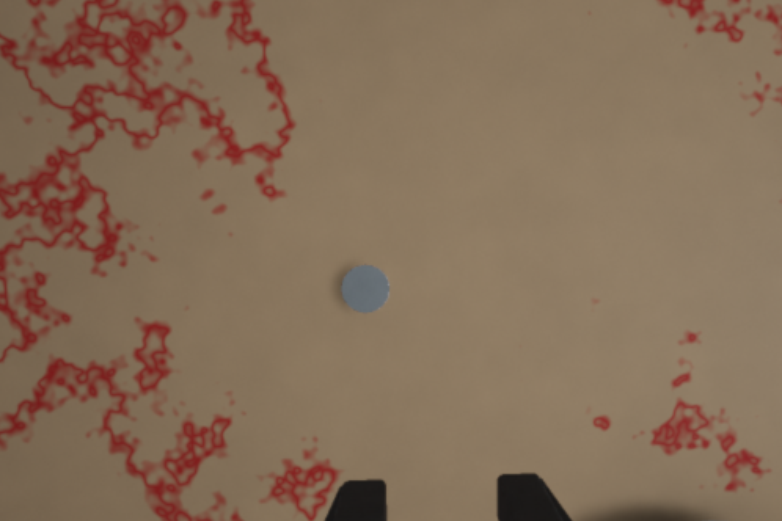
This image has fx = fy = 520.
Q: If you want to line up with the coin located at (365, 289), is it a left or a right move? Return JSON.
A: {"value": "left"}
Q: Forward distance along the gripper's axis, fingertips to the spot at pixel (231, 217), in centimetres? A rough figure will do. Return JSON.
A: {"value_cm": 13}
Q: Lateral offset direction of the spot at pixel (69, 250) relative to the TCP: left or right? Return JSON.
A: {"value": "left"}
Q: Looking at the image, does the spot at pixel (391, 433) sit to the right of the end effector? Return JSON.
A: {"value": false}
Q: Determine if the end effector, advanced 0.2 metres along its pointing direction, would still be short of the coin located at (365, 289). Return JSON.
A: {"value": false}
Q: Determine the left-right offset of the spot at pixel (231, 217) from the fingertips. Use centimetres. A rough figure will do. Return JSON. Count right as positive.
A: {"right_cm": -9}
